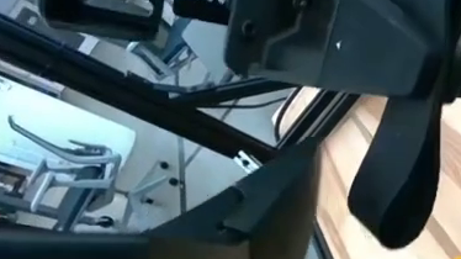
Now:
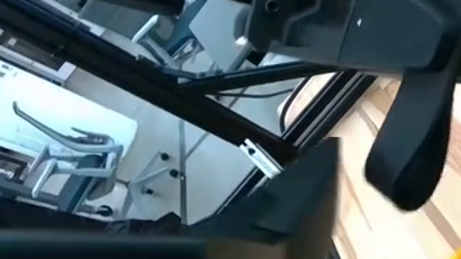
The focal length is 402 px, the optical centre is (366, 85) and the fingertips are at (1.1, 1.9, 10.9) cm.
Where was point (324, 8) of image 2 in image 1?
[304, 28]
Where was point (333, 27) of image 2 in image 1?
[313, 49]
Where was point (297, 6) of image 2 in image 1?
[276, 27]
